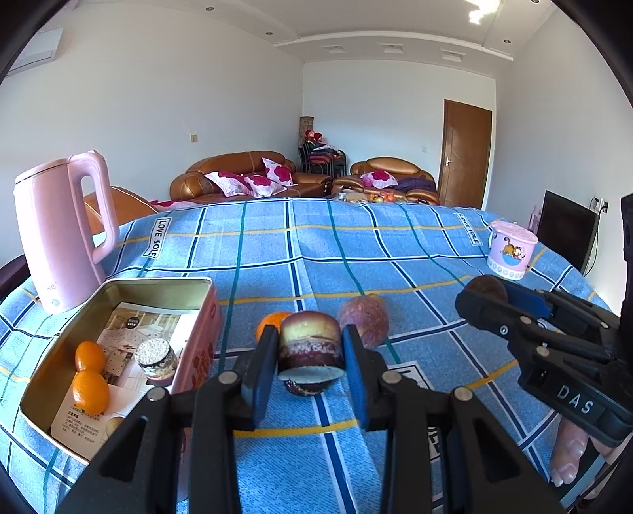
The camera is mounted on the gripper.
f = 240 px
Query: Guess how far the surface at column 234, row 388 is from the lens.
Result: I'd estimate 7.3 cm.
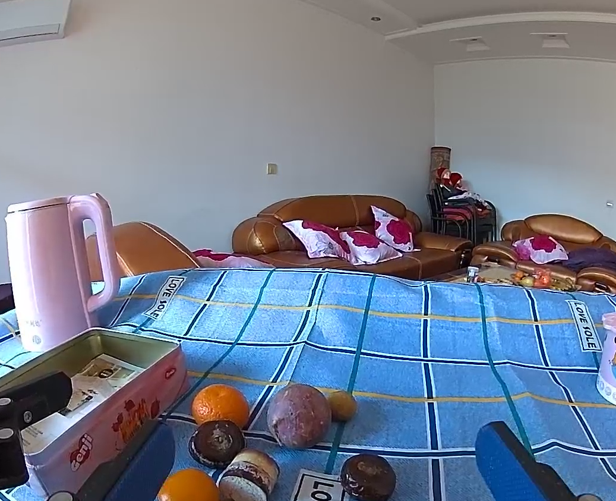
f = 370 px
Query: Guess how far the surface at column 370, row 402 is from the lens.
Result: I'd estimate 30.7 cm.
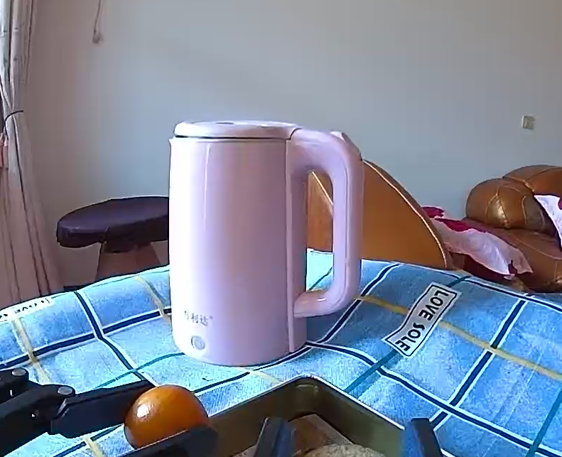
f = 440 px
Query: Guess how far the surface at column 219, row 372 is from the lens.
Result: I'd estimate 37.2 cm.
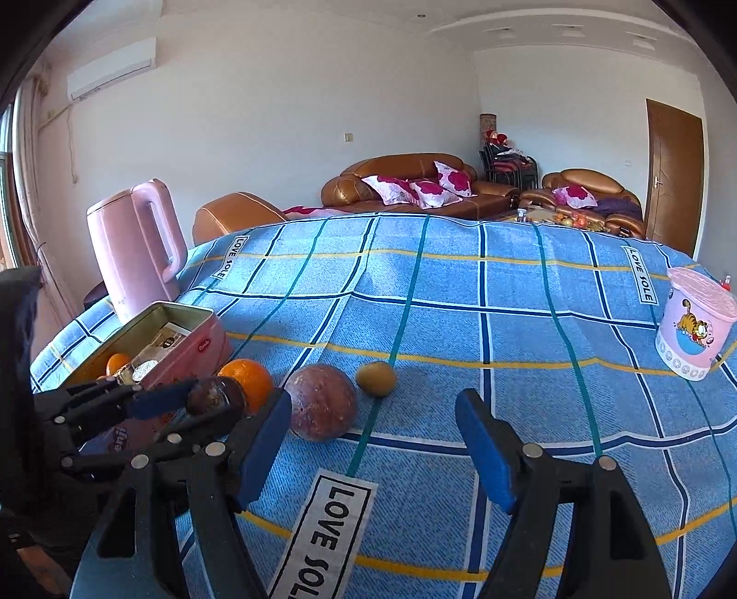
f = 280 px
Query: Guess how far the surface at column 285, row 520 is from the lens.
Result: I'd estimate 12.3 cm.
